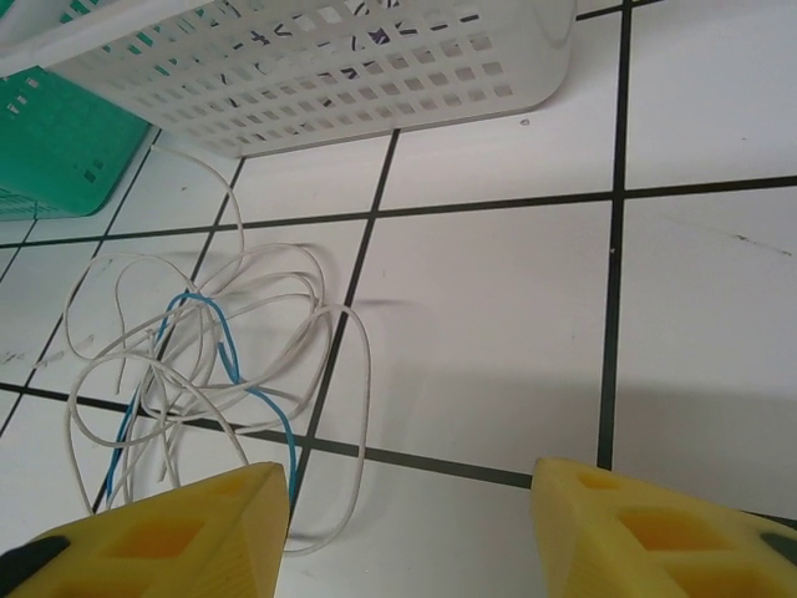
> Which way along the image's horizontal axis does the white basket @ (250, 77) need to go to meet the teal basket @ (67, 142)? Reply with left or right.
Left
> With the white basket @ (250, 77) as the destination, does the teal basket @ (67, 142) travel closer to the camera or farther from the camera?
Closer
